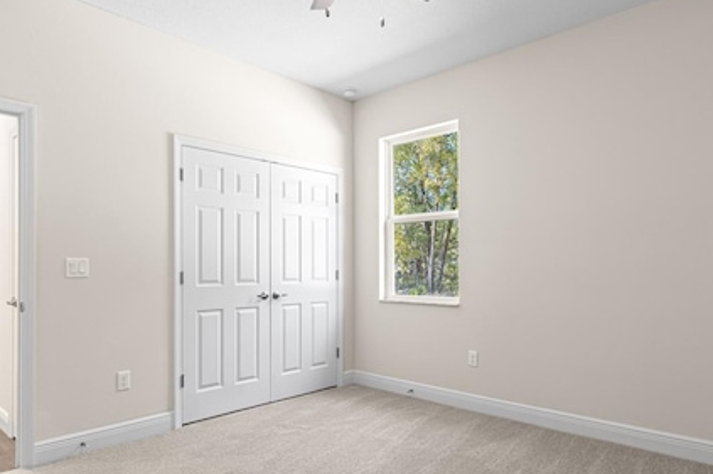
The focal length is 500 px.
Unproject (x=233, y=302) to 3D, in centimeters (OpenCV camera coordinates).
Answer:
(-100, 54, 406)

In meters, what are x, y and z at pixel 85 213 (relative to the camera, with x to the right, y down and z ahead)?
(-1.75, -0.14, 3.29)

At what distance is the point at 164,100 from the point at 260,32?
851mm

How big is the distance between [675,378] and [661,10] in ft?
7.56

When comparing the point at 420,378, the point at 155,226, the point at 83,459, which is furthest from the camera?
the point at 420,378

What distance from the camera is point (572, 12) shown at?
3319 mm

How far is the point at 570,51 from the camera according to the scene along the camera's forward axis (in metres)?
3.55

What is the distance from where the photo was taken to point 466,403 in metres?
3.99

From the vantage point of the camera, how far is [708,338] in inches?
112

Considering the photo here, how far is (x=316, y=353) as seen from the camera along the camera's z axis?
463 centimetres

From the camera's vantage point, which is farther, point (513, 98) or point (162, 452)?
point (513, 98)

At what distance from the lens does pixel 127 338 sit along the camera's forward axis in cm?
342

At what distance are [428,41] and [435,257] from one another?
1798 mm

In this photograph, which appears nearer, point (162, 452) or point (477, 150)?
point (162, 452)

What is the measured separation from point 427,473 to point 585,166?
7.54ft

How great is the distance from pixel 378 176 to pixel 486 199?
1.23 m

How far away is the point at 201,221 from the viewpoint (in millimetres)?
3903

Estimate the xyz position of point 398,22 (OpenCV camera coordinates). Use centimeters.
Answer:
(30, -146, 349)

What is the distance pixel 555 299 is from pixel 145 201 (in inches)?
119

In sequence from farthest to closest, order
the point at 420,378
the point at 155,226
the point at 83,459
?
1. the point at 420,378
2. the point at 155,226
3. the point at 83,459

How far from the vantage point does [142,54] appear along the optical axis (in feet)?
11.8

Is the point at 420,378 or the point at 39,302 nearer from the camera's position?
the point at 39,302

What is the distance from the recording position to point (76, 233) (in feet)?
10.6
